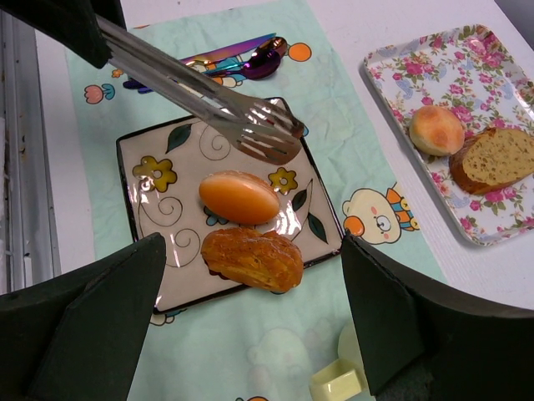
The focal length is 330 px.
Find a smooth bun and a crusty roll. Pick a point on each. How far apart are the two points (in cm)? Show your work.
Smooth bun: at (240, 197), depth ≈ 32.7 cm
Crusty roll: at (254, 259), depth ≈ 31.0 cm
Gap across the image ≈ 6.1 cm
Depth gap = 32.7 - 31.0 = 1.7 cm
Total distance = √(gap across the image² + depth gap²) = √(6.1² + 1.7²) = 6.3 cm
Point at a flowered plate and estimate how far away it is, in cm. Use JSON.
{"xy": [133, 167], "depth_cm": 37.1}
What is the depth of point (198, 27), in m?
0.47
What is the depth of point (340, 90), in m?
0.44
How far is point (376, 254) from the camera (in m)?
0.12
